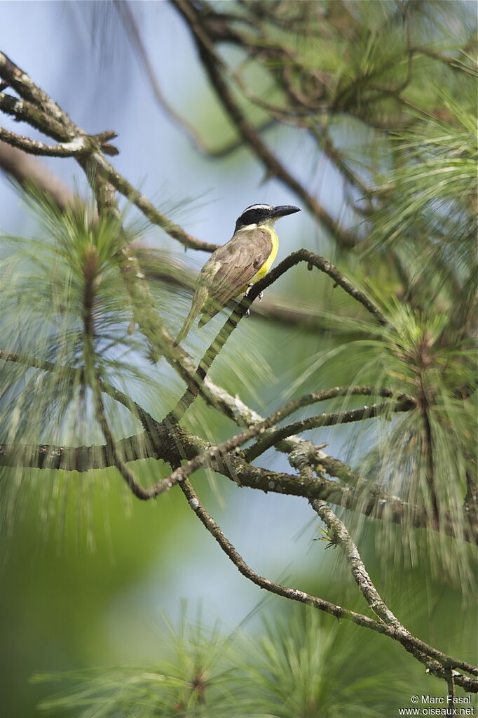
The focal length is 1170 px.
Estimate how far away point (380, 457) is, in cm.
106.3
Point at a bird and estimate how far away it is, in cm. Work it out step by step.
Location: (235, 263)
Endpoints: (174, 345), (282, 205)
Size in pixels = √((282 − 174)² + (345 − 205)²) = 177 px
Physical size ≈ 20.5 cm
Distance from the camera = focal length × physical size / size in pixels = 1170 × 20.5 / 177 = 135.5 cm
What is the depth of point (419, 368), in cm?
105.7
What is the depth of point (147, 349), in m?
1.000
